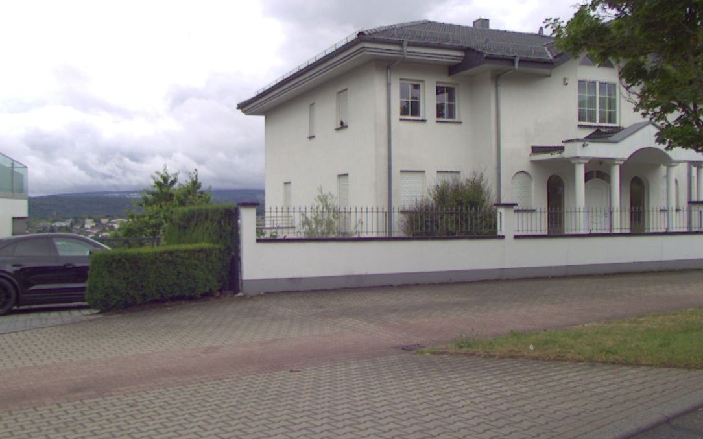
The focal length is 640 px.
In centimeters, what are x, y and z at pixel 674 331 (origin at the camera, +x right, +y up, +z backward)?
(396, -132, -837)

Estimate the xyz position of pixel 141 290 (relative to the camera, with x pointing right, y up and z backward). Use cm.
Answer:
(-376, -123, -1126)

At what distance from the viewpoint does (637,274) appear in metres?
16.8

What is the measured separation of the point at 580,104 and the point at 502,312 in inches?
555

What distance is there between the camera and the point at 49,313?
1211 centimetres

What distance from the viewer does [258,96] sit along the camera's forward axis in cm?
2823

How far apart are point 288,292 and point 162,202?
634 inches

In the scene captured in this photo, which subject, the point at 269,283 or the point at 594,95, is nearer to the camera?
the point at 269,283

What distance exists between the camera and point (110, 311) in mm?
10743

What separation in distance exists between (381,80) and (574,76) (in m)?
6.93

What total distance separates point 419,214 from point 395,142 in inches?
101

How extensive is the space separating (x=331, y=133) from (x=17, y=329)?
16.0 meters

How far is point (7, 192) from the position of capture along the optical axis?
72.5 feet

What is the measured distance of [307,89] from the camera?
25302 millimetres

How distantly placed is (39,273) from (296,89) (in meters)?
14.6

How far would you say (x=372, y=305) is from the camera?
12.0 metres

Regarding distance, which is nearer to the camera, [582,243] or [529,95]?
[582,243]

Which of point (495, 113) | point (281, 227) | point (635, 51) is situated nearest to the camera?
point (635, 51)

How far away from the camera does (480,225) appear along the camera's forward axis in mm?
19244

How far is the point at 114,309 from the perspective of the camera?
10.9 meters

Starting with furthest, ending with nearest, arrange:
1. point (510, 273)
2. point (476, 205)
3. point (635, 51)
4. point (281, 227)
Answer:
1. point (281, 227)
2. point (476, 205)
3. point (510, 273)
4. point (635, 51)

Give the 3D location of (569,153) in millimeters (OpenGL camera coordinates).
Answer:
(6663, 1967, -20545)

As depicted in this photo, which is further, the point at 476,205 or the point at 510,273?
the point at 476,205
